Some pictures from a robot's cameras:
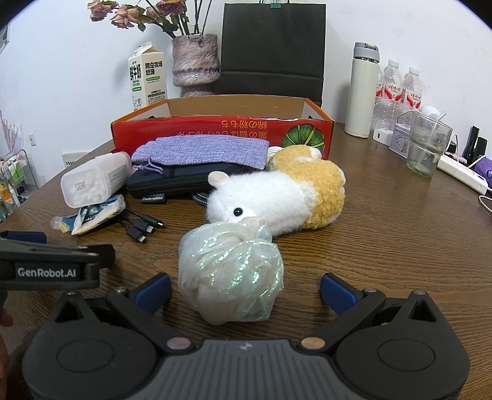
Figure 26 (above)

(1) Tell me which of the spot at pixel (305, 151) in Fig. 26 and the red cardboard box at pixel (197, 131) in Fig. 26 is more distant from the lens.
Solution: red cardboard box at pixel (197, 131) in Fig. 26
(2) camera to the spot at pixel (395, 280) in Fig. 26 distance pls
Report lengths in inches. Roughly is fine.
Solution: 6
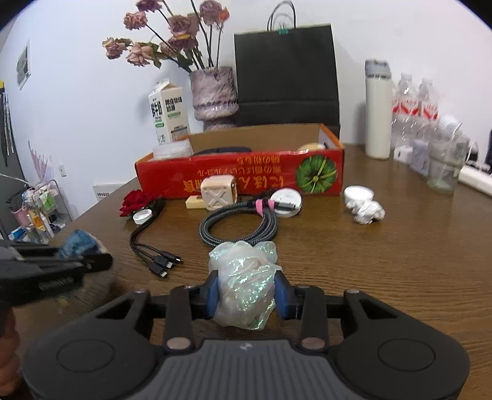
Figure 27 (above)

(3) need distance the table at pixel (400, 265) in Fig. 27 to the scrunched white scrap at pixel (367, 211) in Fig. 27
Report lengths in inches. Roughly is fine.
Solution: 3
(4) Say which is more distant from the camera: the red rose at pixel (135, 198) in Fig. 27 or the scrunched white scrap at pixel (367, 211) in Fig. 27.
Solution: red rose
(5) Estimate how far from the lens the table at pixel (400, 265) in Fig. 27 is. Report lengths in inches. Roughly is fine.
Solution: 7
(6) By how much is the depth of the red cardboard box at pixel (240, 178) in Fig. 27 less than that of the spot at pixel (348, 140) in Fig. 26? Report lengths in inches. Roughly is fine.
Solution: 4
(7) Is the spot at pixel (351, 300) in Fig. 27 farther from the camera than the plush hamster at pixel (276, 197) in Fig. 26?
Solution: nope
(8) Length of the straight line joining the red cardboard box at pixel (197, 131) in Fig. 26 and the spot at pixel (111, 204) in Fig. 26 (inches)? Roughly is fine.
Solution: 6
